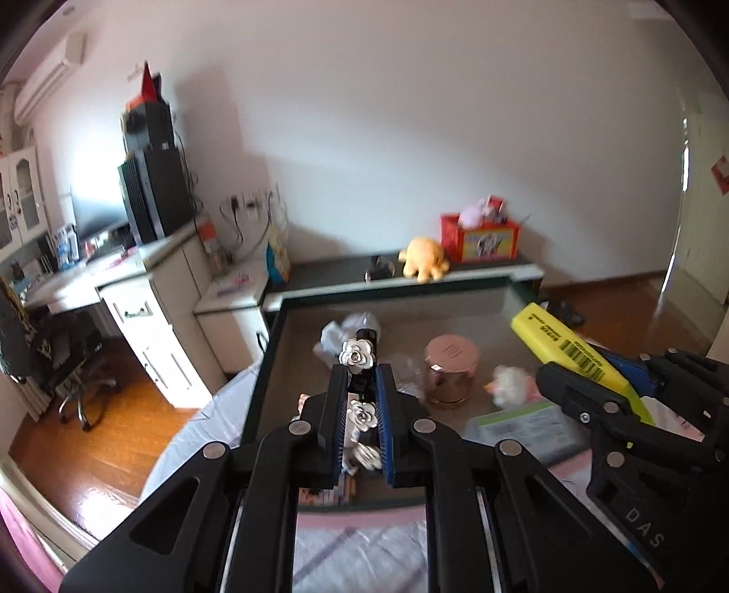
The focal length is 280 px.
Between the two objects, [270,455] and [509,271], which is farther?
[509,271]

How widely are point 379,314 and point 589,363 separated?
246 millimetres

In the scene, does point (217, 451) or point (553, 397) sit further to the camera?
point (553, 397)

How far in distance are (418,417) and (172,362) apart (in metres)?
1.140

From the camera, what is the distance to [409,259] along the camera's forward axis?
1.068 meters

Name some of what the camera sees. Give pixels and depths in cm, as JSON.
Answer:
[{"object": "rose-gold cup", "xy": [449, 370], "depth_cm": 20.6}, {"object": "desk", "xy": [137, 274], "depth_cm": 71.2}, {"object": "dark green-rimmed tray", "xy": [277, 330], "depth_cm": 27.7}, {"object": "low cabinet", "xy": [232, 335], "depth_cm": 104.3}, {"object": "flat packet", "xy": [524, 427], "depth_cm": 16.5}]

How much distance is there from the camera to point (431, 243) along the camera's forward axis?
1.035 metres

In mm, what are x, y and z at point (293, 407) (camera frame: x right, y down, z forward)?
(-59, 96, 237)

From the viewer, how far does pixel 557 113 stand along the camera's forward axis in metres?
0.958

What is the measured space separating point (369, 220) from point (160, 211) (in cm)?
89.3

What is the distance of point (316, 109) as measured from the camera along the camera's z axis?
96.9cm

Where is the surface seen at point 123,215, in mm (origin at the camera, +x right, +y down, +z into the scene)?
(-1112, -402, 940)

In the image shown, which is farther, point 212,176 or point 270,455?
point 212,176

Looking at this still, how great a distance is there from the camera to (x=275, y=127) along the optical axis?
0.991 m

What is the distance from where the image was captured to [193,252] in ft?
3.334

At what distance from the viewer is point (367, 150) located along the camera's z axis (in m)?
1.076

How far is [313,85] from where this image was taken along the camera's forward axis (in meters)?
0.910

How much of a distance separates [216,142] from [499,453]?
1.354 metres
